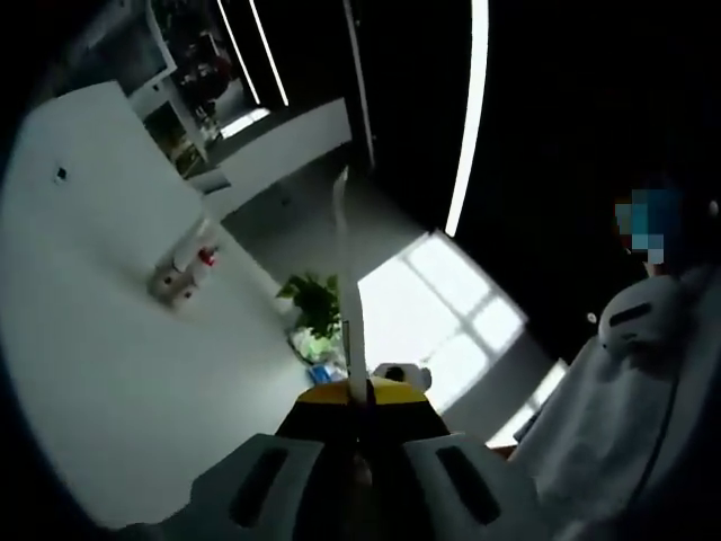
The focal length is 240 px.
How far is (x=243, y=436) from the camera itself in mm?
306

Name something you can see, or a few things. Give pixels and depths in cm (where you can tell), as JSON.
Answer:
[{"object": "black ceiling", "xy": [562, 103]}, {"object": "green plant", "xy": [317, 302], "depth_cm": 122.4}, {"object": "bright window", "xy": [445, 304]}, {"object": "white wall", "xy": [103, 283]}]

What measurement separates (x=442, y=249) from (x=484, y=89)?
211.0cm

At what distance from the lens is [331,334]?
1.213 m

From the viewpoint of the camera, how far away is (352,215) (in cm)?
329.3

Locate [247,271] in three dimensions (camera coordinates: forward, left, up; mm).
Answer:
(1153, 618, -3)

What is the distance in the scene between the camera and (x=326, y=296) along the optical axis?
4.087 feet

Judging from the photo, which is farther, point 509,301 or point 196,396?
point 509,301

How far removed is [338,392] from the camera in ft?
0.312

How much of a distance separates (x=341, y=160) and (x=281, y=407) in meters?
3.962

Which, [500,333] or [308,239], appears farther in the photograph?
[308,239]

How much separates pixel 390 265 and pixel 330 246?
0.807 m

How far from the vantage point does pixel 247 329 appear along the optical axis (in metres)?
0.682

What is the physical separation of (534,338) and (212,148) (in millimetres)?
4749

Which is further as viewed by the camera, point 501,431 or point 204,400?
point 501,431

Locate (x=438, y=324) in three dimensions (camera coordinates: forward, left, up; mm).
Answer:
(2567, -834, -603)

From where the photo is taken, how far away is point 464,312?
258.5 cm

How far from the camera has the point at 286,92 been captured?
3602 mm
